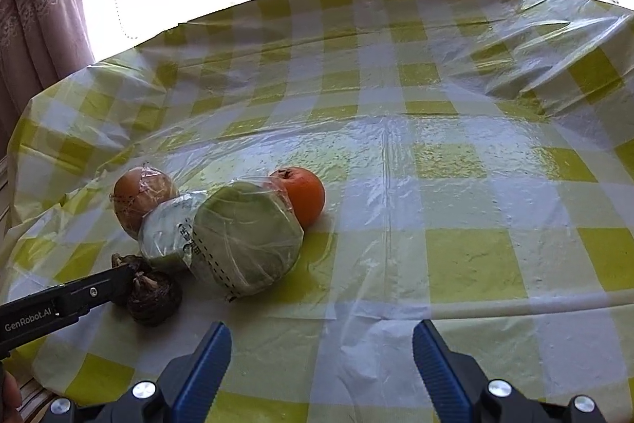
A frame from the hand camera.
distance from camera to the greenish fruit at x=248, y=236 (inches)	6.7
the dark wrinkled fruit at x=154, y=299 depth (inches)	6.8
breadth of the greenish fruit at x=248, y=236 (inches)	2.5
